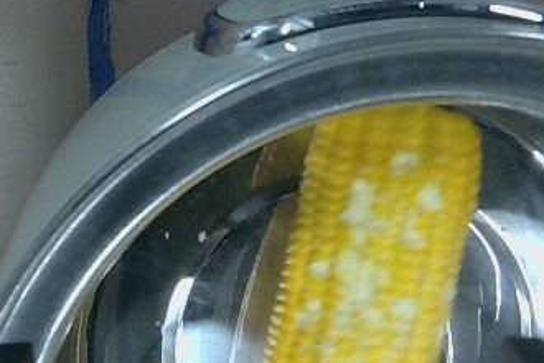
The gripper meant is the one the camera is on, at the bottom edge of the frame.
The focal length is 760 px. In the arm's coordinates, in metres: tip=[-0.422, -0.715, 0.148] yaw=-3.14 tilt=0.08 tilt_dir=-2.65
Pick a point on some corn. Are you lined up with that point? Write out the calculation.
Corn: pixel (389, 183)
Where the gripper would land: (221, 229)
Offset right in the image ≈ 0.044 m
Offset up in the image ≈ 0.023 m
Image right, in the arm's axes = (cos(yaw), sin(yaw)) = (cos(-3.14), sin(-3.14)) = (-1.000, -0.002)
Image up, in the arm's axes = (-sin(yaw), cos(yaw)) = (0.002, -1.000)
Move = offset right * image right + offset up * image up = 0.044 * (-1.000, -0.002) + 0.023 * (0.002, -1.000) = (-0.044, -0.023) m
Target = tip + move = (-0.422, -0.715) + (-0.044, -0.023) = (-0.466, -0.738) m
Distance to move = sqrt((-0.044)^2 + (-0.023)^2) = 0.050 m
Lined up (within 0.02 m)? 0.050 >= 0.02, so no
